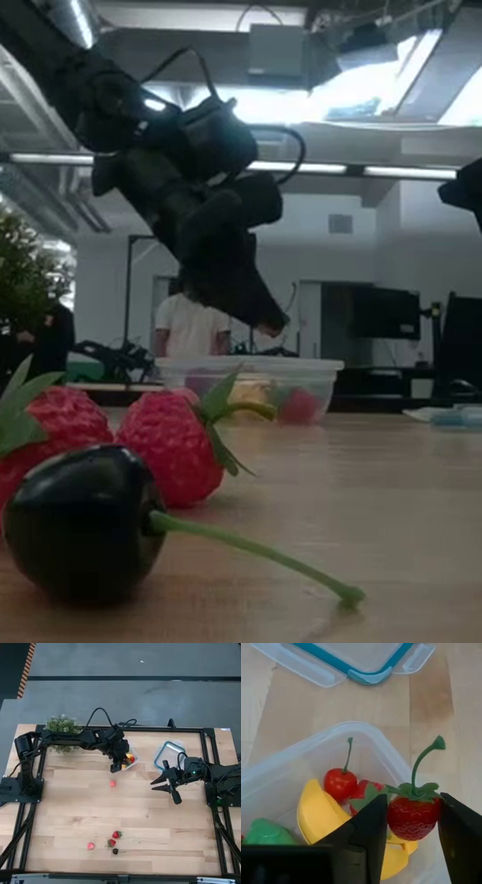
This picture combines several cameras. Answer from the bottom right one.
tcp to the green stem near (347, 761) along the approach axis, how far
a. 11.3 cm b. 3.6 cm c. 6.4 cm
c. 6.4 cm
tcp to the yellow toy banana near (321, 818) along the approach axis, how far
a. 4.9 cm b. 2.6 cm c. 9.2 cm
b. 2.6 cm
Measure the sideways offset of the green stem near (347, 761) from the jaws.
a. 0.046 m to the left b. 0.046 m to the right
a. 0.046 m to the left
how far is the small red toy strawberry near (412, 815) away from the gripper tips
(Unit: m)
0.017 m
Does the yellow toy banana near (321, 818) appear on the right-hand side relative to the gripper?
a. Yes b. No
b. No
